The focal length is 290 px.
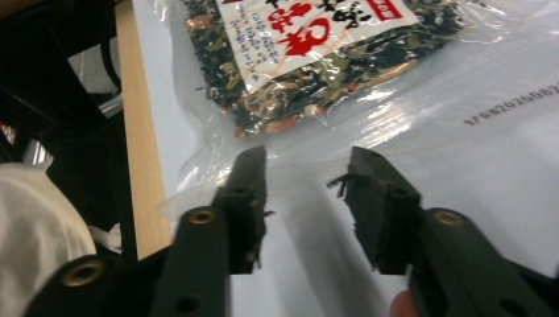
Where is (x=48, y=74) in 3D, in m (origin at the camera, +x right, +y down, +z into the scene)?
(-0.294, -0.106, 0.362)

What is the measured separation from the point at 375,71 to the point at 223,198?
12.0 cm

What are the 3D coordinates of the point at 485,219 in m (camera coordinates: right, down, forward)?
(0.086, 0.026, 0.118)

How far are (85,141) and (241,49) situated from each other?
0.606ft

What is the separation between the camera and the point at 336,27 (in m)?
0.177

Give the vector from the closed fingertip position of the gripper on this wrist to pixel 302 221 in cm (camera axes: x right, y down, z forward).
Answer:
(0.3, 2.4, 2.8)

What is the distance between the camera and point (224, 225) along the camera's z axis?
6.8cm

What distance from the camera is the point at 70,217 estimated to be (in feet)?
0.786

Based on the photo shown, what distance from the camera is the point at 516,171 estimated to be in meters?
0.123

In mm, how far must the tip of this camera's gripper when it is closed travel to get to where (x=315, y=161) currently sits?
42

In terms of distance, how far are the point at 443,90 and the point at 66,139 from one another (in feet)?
1.024

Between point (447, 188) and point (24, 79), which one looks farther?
point (24, 79)

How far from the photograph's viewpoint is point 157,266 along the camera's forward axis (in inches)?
2.63

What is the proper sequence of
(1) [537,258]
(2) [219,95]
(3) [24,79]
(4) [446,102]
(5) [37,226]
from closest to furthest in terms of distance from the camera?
(1) [537,258] < (4) [446,102] < (2) [219,95] < (5) [37,226] < (3) [24,79]

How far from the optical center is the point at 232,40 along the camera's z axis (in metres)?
0.200

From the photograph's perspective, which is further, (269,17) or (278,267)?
(269,17)

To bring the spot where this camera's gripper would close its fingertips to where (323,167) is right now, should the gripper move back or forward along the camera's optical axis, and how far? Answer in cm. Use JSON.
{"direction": "forward", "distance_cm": 3.9}

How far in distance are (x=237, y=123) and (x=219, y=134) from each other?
12mm

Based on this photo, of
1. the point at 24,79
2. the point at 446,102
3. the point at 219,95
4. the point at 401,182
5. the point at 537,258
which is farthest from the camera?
the point at 24,79

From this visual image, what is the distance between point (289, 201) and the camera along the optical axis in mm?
147

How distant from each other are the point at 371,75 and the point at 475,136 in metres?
0.059

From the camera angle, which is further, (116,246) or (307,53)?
(116,246)

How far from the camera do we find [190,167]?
0.519ft

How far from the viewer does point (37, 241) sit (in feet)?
0.727

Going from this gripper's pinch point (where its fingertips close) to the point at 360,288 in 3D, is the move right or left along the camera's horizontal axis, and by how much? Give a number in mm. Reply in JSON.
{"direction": "right", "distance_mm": 26}

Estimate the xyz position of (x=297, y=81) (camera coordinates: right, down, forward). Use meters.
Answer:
(0.011, -0.044, 0.165)

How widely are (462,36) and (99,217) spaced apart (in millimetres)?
297
